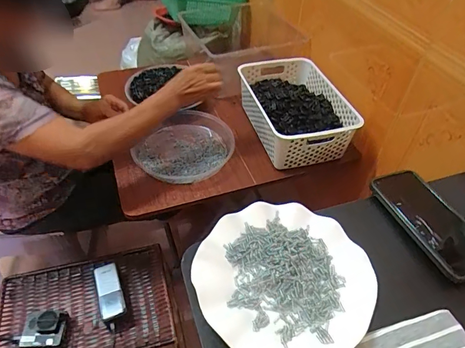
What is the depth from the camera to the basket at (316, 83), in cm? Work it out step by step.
Opposite edges: (246, 115), (360, 115)
Physical size across the line of sight ≈ 28.0 cm
Size in the image = 360 - 246 = 114 px
Focal length ≈ 350 px
Distance = focal length * physical size / size in the image = 350 * 28.0 / 114 = 86.0 cm
